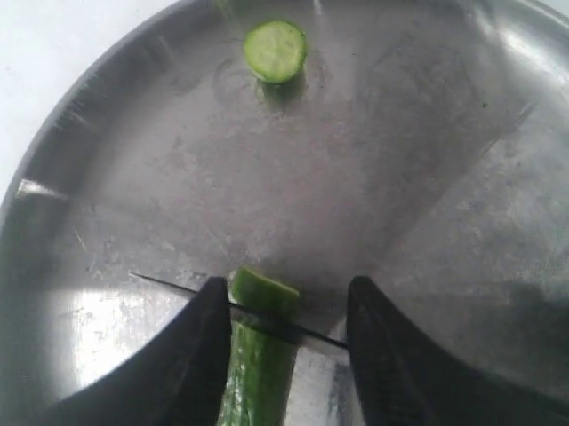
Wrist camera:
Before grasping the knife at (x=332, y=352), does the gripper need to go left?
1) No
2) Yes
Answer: 1
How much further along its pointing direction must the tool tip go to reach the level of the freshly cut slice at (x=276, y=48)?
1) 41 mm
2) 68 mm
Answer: 2
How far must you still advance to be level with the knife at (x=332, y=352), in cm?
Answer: 2.4 cm
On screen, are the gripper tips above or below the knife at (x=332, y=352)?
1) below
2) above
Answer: 2
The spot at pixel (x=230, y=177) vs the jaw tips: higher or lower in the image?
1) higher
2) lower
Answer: 1
